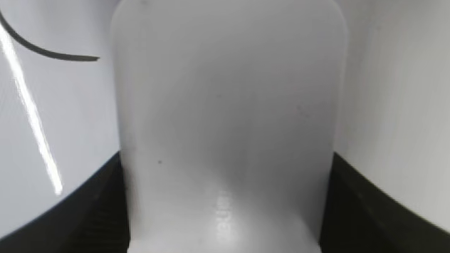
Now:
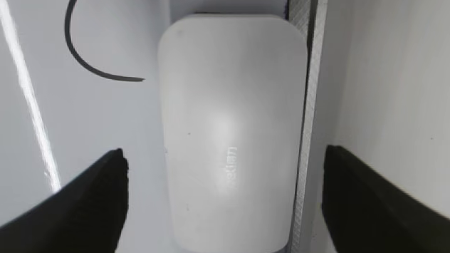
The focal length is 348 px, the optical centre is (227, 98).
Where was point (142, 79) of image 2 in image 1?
[98, 57]
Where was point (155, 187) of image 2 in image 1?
hidden
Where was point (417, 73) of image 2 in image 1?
[442, 47]
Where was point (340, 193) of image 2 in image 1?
on the gripper
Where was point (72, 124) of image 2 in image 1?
[19, 117]
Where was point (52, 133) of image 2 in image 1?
out of view
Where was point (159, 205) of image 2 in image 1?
hidden
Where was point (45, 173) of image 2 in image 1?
out of view
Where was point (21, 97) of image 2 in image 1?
out of view
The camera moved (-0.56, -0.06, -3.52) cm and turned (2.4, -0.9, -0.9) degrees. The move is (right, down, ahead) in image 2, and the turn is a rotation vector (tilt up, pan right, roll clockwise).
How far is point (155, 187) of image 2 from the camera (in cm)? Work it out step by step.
Same point in image 1: hidden, so can't triangulate
Depth by eye ≈ 21.1 cm
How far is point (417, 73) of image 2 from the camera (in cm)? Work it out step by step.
Same point in image 1: (442, 47)
Lens distortion: small
Without the rotation = (442, 47) rotated by (-2.4, 0.9, 0.9) degrees = (449, 65)
Parallax in x = 449 − 417 = 32 px
Pixels from centre = 449 − 227 = 222 px
Depth = (focal length × move right − pixels from centre × move ahead) / parallax = (348 × (-0.56) − 222 × (-3.52)) / 32 = (-194.88 − (-781.44)) / 32 = 586.56 / 32 = 18.3 cm
